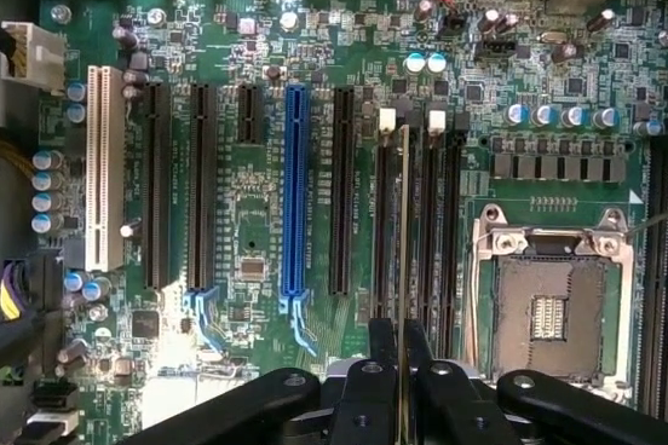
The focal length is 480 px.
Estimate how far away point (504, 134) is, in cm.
21.4
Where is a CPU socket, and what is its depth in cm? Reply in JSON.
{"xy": [552, 310], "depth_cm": 21.6}
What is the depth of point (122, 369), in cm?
21.2
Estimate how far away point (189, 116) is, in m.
0.210
